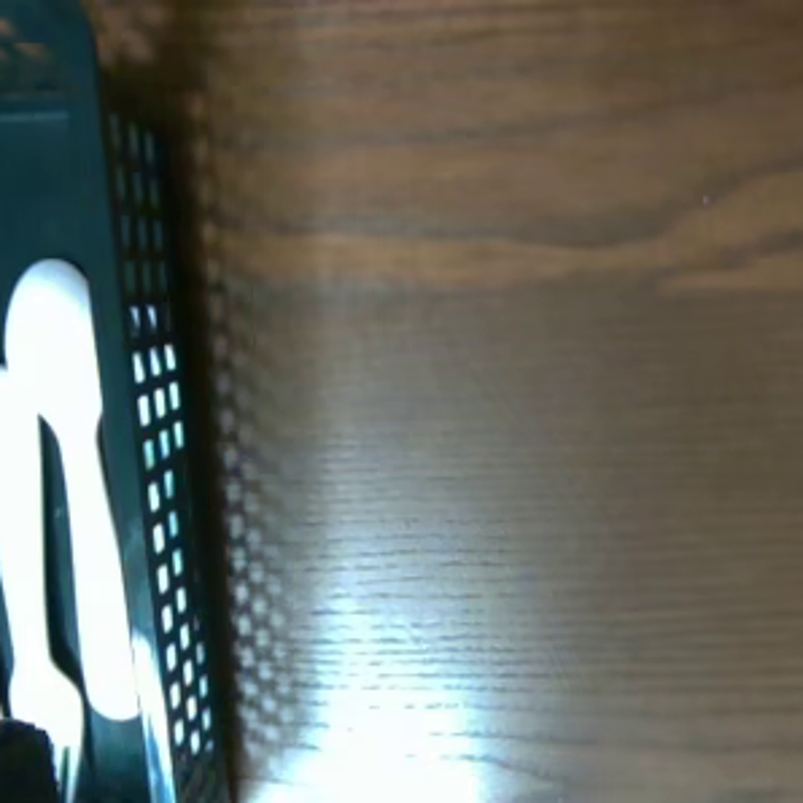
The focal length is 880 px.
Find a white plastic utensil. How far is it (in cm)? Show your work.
Pixel: (49, 322)
Edge pixels: (40, 263), (93, 707)
Apparent span = √((93 - 40)² + (707 - 263)²) = 447 px
True span ≈ 15.3 cm
Distance from the camera = focal length × true span / apparent span = 880 × 15.3 / 447 = 30.1 cm
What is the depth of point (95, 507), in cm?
29.2
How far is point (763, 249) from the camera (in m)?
0.276
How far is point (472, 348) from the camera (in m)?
0.287
